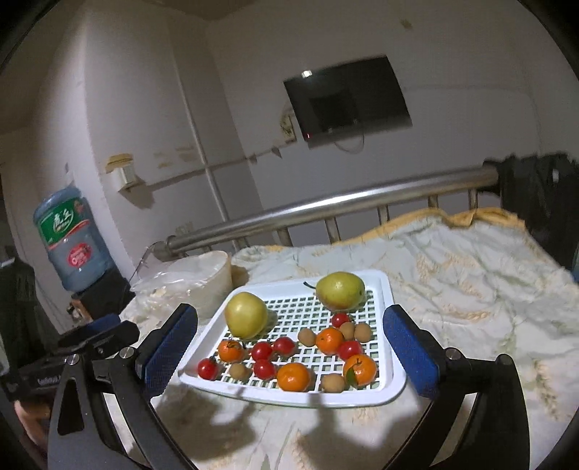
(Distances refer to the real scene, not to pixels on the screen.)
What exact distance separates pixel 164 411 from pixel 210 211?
3.482ft

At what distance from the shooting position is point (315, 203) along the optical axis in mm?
563

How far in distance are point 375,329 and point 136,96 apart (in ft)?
4.030

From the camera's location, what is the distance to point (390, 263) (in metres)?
0.415

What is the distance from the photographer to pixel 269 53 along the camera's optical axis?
3.932 ft

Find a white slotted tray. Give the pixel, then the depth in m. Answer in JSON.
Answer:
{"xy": [384, 367], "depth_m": 0.221}

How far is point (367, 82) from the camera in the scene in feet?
3.602

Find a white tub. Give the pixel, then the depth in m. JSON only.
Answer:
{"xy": [202, 281], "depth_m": 0.413}

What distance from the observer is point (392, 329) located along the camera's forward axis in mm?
93

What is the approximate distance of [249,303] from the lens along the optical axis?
339 mm

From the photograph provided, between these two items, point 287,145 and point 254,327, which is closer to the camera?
point 254,327

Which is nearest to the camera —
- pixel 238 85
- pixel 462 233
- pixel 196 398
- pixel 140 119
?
pixel 196 398

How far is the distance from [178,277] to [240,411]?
0.276 meters

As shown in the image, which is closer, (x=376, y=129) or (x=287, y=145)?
(x=376, y=129)

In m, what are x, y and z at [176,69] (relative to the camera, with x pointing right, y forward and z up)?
(-0.674, 0.918, 1.045)

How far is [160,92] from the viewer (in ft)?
2.736

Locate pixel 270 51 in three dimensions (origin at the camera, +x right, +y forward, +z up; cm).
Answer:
(-12.0, 118.7, 139.8)

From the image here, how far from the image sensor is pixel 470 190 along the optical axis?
1.415ft

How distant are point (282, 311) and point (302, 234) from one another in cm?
130.0

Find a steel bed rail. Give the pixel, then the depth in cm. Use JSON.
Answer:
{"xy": [344, 206], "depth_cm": 54.0}

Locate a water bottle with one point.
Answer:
(68, 238)
